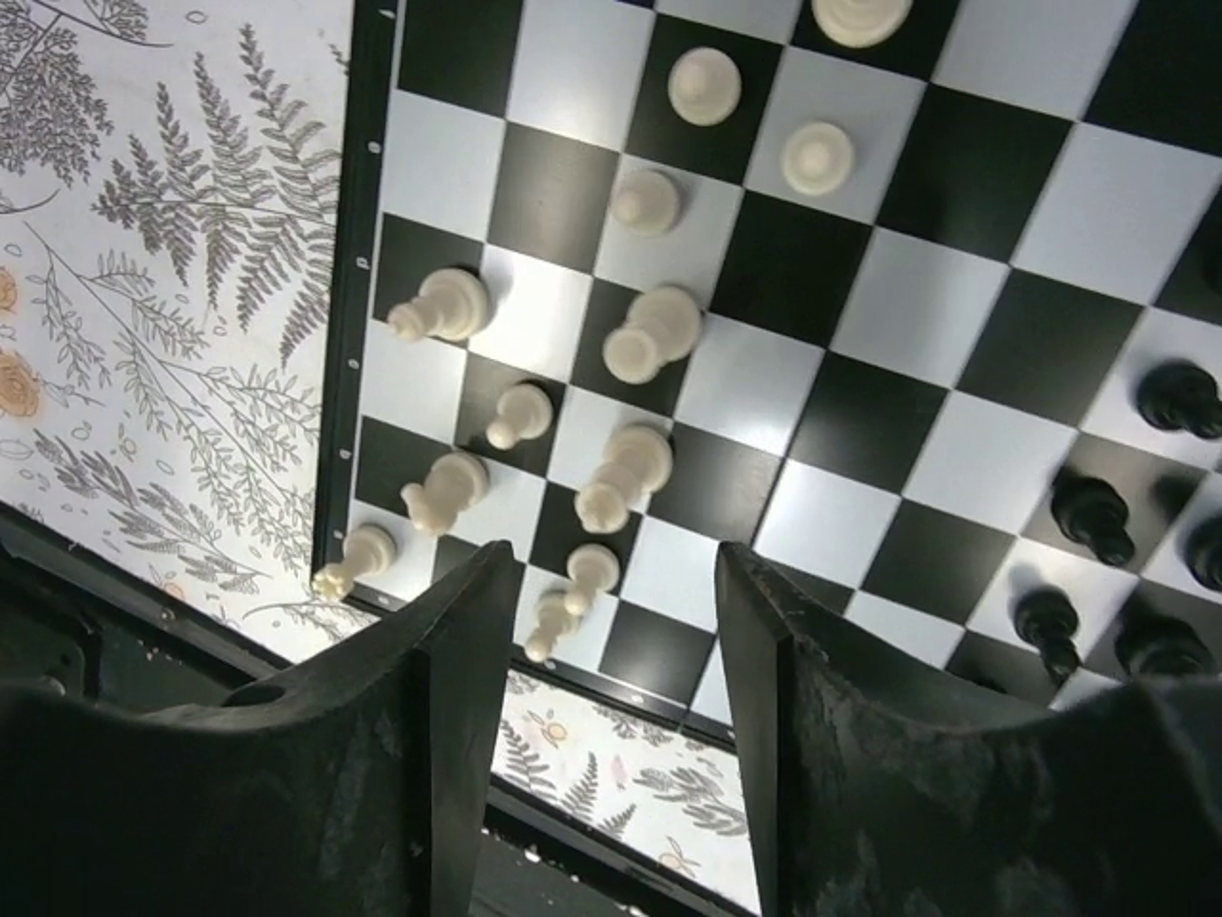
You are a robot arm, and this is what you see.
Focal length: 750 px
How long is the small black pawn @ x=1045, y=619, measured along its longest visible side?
2.3 cm.
